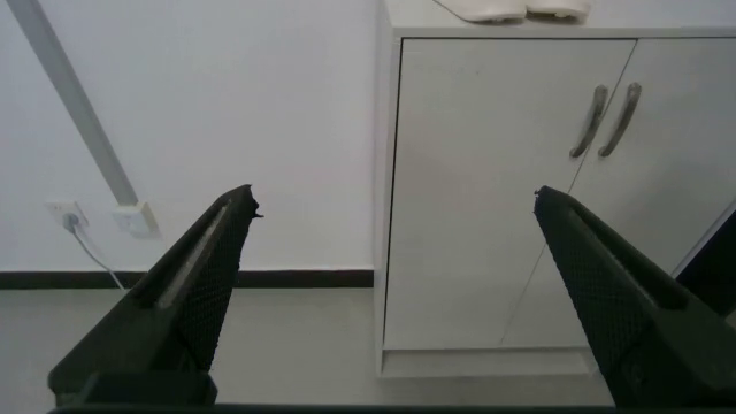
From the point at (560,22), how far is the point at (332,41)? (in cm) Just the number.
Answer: 32.8
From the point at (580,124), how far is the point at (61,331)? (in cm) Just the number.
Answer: 102.6
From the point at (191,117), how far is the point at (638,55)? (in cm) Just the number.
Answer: 61.4
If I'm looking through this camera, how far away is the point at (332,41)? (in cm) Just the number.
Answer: 56.3
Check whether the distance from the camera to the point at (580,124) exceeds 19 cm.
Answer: Yes.
